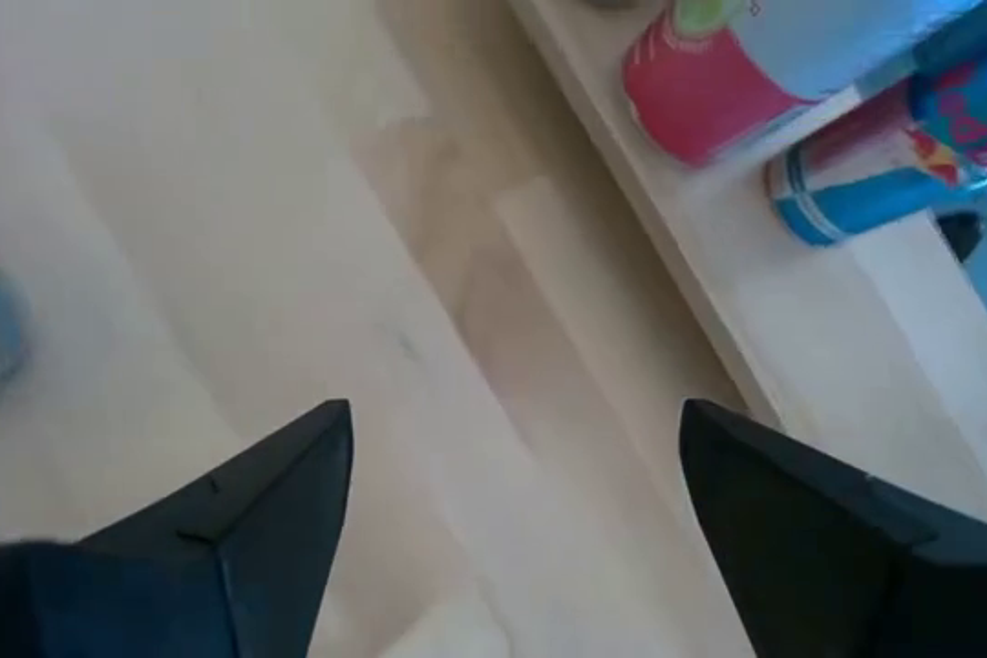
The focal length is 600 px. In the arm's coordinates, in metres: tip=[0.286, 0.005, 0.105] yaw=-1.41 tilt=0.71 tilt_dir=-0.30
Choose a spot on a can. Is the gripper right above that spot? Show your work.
Can: pixel (955, 130)
Where the gripper would land: (379, 458)
Offset right in the image ≈ 0.172 m
Offset up in the image ≈ 0.110 m
Image right, in the arm's axes = (cos(yaw), sin(yaw)) = (cos(-1.41), sin(-1.41)) = (0.160, -0.987)
Image up, in the arm's axes = (-sin(yaw), cos(yaw)) = (0.987, 0.160)
Move = offset right * image right + offset up * image up = 0.172 * (0.160, -0.987) + 0.110 * (0.987, 0.160) = (0.136, -0.152) m
Target = tip + move = (0.286, 0.005) + (0.136, -0.152) = (0.422, -0.147) m
Length of the move = sqrt(0.136^2 + (-0.152)^2) = 0.204 m
Lined up (within 0.02 m)? 0.204 >= 0.02, so no
